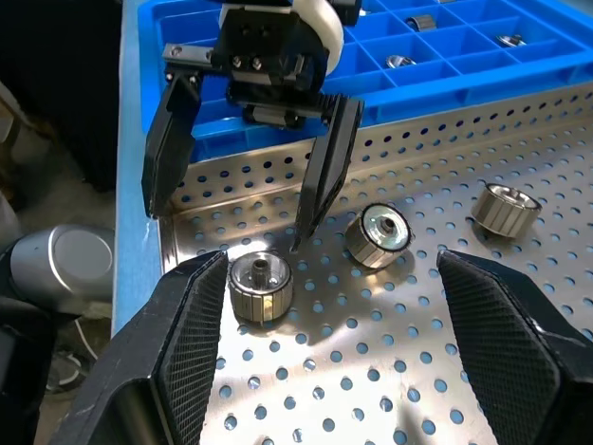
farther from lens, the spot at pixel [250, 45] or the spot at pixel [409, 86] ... spot at pixel [409, 86]
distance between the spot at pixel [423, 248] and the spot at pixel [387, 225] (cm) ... 4
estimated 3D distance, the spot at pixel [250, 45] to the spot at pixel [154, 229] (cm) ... 14
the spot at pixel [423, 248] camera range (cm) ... 24
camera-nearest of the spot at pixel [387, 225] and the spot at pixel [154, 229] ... spot at pixel [387, 225]
